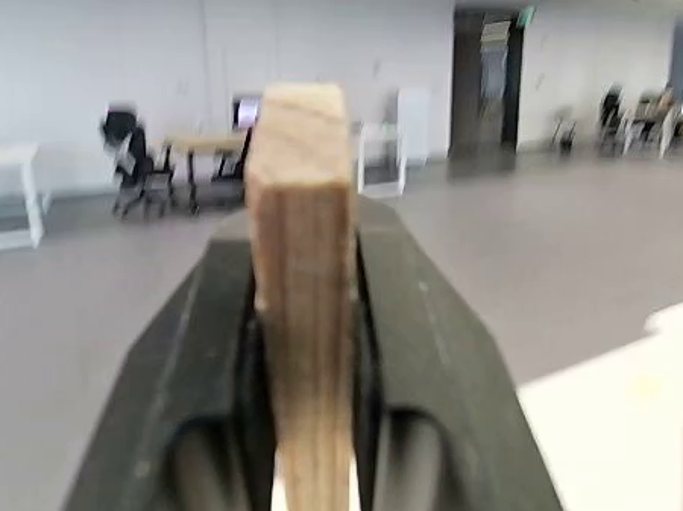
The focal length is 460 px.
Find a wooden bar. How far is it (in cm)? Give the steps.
Pixel: (298, 352)
Edges: (258, 311), (350, 306)
Span in pixels = √((350 − 258)² + (311 − 306)²) = 92 px
True span ≈ 1.3 cm
Distance = focal length × true span / span in pixels = 460 × 1.3 / 92 = 6.5 cm
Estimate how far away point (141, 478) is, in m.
0.05
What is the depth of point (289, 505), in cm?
9.0
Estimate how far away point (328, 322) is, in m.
0.07
